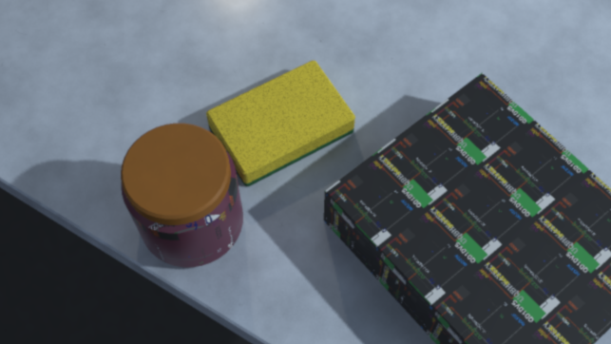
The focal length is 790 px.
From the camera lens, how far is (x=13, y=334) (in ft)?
4.814

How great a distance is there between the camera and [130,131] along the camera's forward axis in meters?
0.712

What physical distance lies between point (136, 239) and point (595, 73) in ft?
1.463

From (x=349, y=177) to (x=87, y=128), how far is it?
250mm

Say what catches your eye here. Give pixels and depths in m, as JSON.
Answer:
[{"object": "jar", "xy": [182, 194], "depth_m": 0.575}, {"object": "sponge", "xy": [281, 122], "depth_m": 0.685}, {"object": "box", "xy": [497, 242], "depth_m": 0.597}]

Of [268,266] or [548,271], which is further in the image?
[268,266]

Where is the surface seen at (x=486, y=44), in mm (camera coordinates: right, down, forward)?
(174, -122, 754)

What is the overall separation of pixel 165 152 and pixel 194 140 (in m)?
0.023

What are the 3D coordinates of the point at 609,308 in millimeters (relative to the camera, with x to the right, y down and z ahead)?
(222, 100, 572)

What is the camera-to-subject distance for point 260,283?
64.6cm

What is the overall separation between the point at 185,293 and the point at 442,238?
21.1 centimetres

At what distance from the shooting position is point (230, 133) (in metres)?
0.680

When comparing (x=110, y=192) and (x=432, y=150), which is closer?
(x=432, y=150)

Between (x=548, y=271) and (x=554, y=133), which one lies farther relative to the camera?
(x=554, y=133)

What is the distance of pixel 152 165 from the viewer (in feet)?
1.921

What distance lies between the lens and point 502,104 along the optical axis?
653mm

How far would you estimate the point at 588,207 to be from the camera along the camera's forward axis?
24.00 inches

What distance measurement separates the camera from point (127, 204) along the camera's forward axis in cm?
59.1
